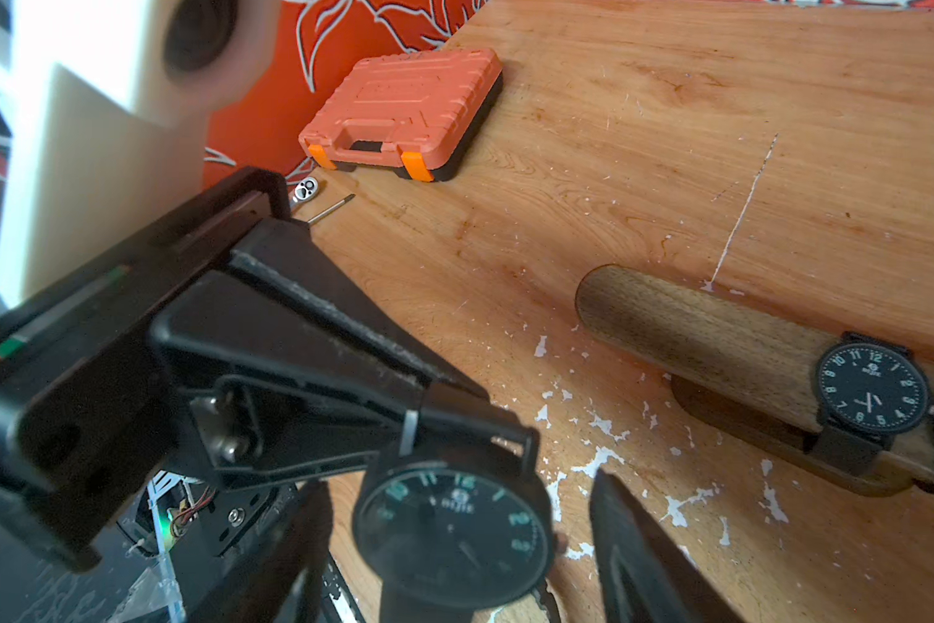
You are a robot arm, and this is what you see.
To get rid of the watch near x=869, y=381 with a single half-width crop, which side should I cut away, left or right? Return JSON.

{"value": "right"}

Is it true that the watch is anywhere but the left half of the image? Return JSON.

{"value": "yes"}

